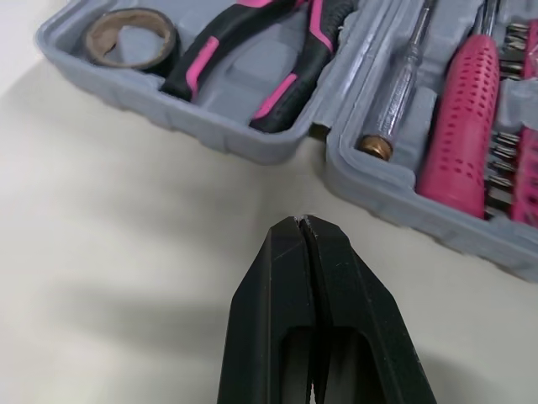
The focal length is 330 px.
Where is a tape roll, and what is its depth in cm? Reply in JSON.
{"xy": [102, 35], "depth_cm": 14.6}
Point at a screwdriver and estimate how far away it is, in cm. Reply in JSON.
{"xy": [450, 180], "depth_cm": 11.4}
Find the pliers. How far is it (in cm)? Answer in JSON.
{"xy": [245, 18], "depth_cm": 14.7}
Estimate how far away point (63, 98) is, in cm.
13.6
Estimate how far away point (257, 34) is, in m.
0.153
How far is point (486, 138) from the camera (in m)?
0.128
